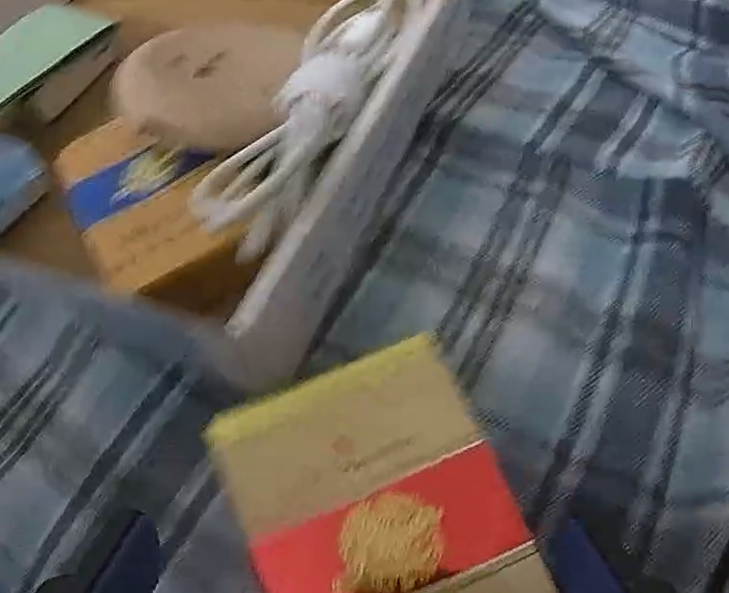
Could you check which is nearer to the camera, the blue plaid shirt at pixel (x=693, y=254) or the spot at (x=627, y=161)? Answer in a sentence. Of the two, the blue plaid shirt at pixel (x=693, y=254) and the spot at (x=627, y=161), the one nearest the camera is the blue plaid shirt at pixel (x=693, y=254).
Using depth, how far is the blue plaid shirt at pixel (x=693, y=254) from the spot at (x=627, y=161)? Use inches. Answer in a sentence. The segment joining the blue plaid shirt at pixel (x=693, y=254) and the spot at (x=627, y=161) has a length of 1.7 inches.
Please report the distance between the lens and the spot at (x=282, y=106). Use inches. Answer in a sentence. From the viewpoint of this photo, the spot at (x=282, y=106) is 6.3 inches away.
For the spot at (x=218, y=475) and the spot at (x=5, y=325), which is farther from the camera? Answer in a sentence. Comparing the spot at (x=5, y=325) and the spot at (x=218, y=475), the more distant object is the spot at (x=5, y=325).
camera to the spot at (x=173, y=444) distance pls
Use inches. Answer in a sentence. Measured from the camera, the spot at (x=173, y=444) is 5.9 inches away.
